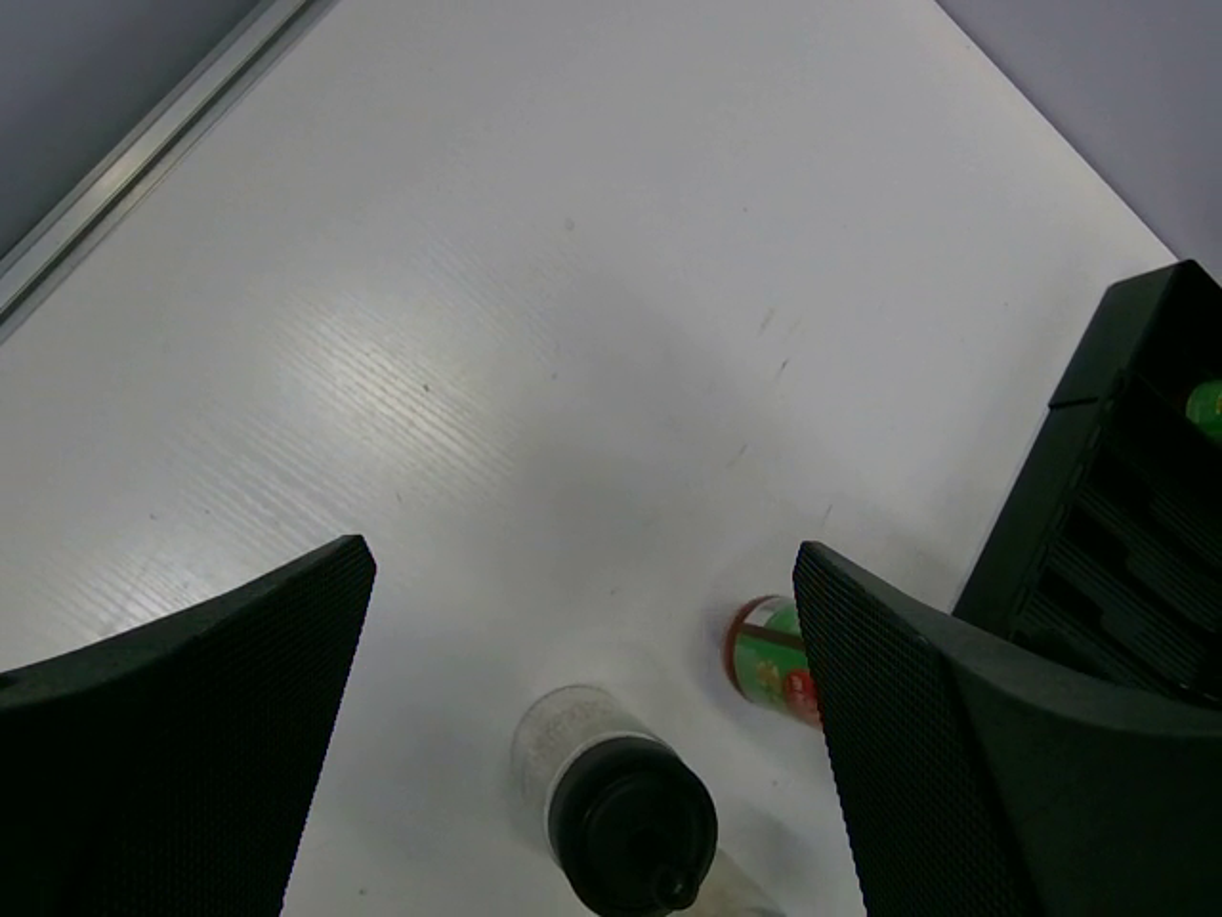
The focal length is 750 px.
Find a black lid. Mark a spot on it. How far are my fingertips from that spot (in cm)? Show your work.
Where the fingertips would meet: at (578, 552), depth: about 14.9 cm
Black lid: at (631, 816), depth: about 27.1 cm
Ahead = object depth - fingertip depth = 27.1 - 14.9 = 12.2 cm
Right of the fingertips: about 1.4 cm
Down from the fingertips: about 11.1 cm
Total distance = sqrt(ahead^2 + right^2 + down^2) = sqrt(12.2^2 + 1.4^2 + 11.1^2) = 16.6 cm
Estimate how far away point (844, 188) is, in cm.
43.8
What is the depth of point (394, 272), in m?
0.37
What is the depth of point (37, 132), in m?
0.32
